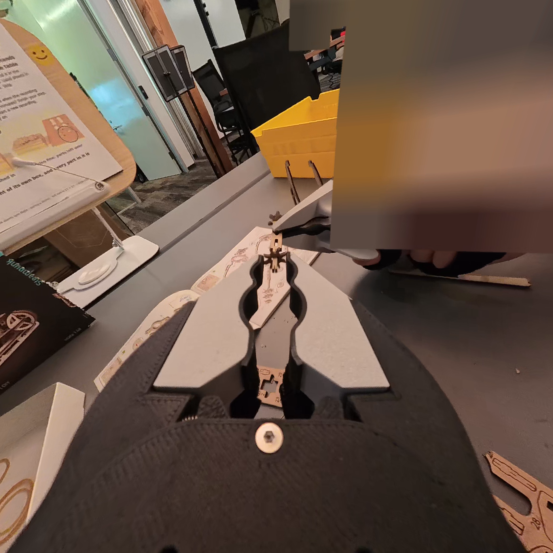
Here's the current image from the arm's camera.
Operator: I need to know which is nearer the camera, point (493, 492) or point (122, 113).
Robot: point (493, 492)
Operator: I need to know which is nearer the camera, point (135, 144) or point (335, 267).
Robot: point (335, 267)
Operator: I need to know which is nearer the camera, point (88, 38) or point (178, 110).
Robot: point (88, 38)
